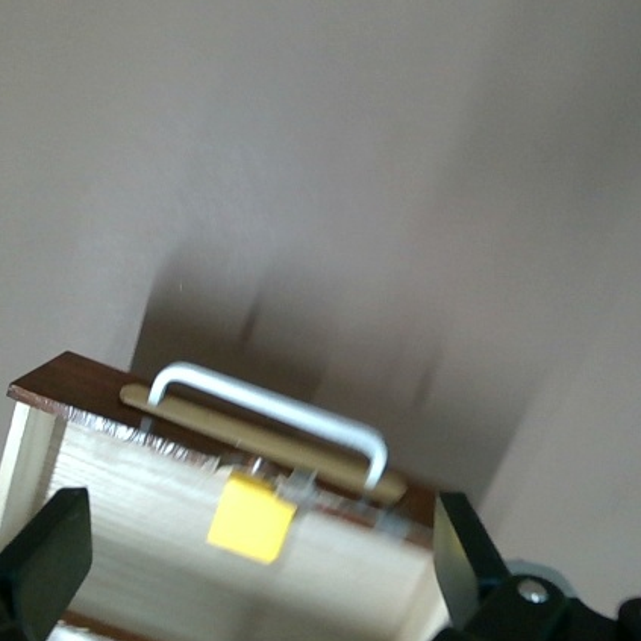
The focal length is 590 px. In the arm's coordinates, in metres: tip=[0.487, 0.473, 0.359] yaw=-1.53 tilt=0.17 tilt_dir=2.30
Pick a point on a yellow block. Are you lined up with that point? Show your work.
Yellow block: at (250, 525)
Going straight down, the gripper lands at: (345, 267)
Error right in the image ~ -0.055 m
Error up in the image ~ -0.148 m
Image right, in the arm's axes = (cos(yaw), sin(yaw)) = (cos(-1.53), sin(-1.53)) = (0.041, -0.999)
Image up, in the arm's axes = (-sin(yaw), cos(yaw)) = (0.999, 0.041)
Move = error right * image right + error up * image up = -0.055 * (0.041, -0.999) + (-0.148) * (0.999, 0.041) = (-0.150, 0.049) m
Target = tip + move = (0.487, 0.473) + (-0.150, 0.049) = (0.337, 0.522) m
Distance to move = sqrt((-0.150)**2 + 0.049**2) = 0.158 m
Lined up (within 0.02 m)? 0.158 >= 0.02, so no
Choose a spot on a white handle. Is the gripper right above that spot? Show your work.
White handle: at (294, 412)
Going straight down, the gripper lands at: (345, 267)
Error right in the image ~ -0.026 m
Error up in the image ~ -0.073 m
Image right, in the arm's axes = (cos(yaw), sin(yaw)) = (cos(-1.53), sin(-1.53)) = (0.041, -0.999)
Image up, in the arm's axes = (-sin(yaw), cos(yaw)) = (0.999, 0.041)
Move = error right * image right + error up * image up = -0.026 * (0.041, -0.999) + (-0.073) * (0.999, 0.041) = (-0.074, 0.023) m
Target = tip + move = (0.487, 0.473) + (-0.074, 0.023) = (0.413, 0.496) m
Distance to move = sqrt((-0.074)**2 + 0.023**2) = 0.077 m
Lined up (within 0.02 m)? 0.077 >= 0.02, so no
